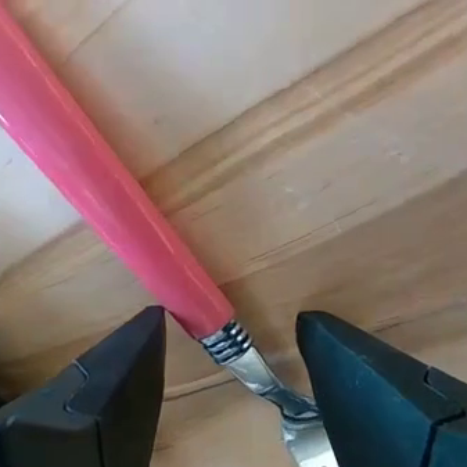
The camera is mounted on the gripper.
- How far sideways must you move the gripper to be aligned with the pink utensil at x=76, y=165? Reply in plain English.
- The off-center distance of the pink utensil at x=76, y=165 from the gripper centerline is 0.036 m left.
